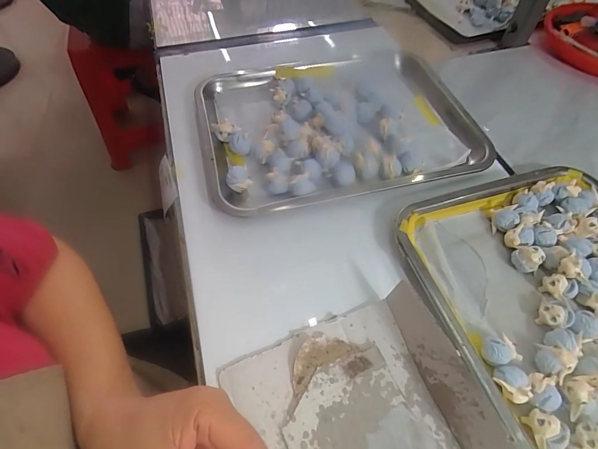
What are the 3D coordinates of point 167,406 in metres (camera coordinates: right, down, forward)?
(-0.081, 0.113, 0.213)

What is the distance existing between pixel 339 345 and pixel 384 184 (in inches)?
7.63

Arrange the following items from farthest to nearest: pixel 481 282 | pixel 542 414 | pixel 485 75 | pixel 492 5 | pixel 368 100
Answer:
pixel 492 5 > pixel 485 75 > pixel 368 100 > pixel 481 282 > pixel 542 414

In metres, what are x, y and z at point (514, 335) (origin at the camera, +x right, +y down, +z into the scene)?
(0.202, 0.104, 0.322)

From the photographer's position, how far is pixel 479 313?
0.332 meters

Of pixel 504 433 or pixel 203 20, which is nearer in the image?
pixel 504 433

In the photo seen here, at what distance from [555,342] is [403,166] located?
0.752ft

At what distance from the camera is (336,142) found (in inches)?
16.61

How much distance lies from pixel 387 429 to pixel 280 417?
0.279ft

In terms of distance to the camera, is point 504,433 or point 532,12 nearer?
point 504,433

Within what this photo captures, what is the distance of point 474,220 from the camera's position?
0.393 metres

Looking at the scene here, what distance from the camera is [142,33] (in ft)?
3.383

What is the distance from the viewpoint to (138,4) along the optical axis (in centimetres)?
93.9

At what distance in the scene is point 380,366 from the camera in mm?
296

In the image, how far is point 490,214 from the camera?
39.2 centimetres

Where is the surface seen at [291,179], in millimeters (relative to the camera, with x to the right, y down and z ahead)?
(-9, -51, 391)

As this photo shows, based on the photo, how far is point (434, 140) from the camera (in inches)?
17.54

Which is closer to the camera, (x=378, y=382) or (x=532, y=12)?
(x=378, y=382)

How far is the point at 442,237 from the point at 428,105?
0.216 meters

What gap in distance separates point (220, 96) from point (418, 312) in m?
0.393

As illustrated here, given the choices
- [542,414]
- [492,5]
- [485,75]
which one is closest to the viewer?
[542,414]

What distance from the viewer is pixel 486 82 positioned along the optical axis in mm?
549

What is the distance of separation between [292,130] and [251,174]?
0.253 feet
